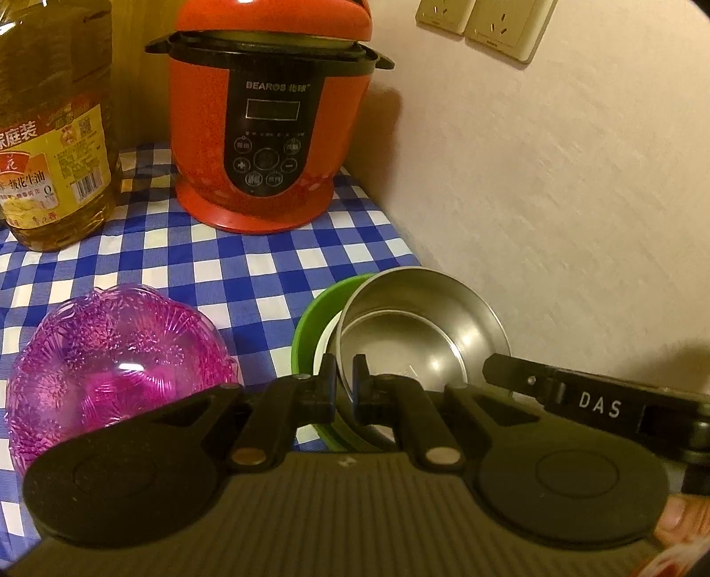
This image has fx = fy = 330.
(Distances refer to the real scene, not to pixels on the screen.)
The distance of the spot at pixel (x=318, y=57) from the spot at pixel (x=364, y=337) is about 0.221 metres.
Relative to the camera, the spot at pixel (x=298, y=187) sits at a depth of 0.322 metres.
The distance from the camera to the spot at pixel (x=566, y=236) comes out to 0.228 metres.
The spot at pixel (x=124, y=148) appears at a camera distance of 0.378 metres.
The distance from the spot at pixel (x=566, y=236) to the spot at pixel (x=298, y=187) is 0.254 metres.
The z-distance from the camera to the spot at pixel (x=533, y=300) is 0.267 metres.
